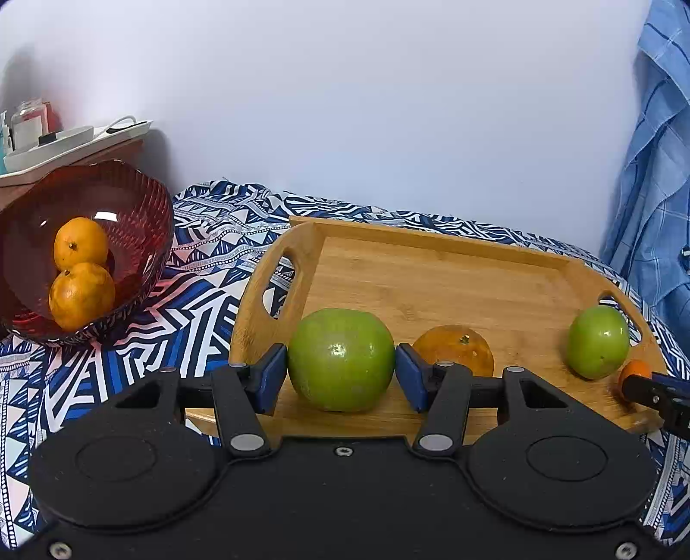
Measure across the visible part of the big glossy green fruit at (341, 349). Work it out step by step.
Physical span ~ 4.9 cm
Edge pixels: (341, 308), (341, 412)
Apparent span = 412 - 308 = 104 px
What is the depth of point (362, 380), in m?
0.133
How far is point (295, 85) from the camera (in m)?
0.459
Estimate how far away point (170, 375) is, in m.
0.087
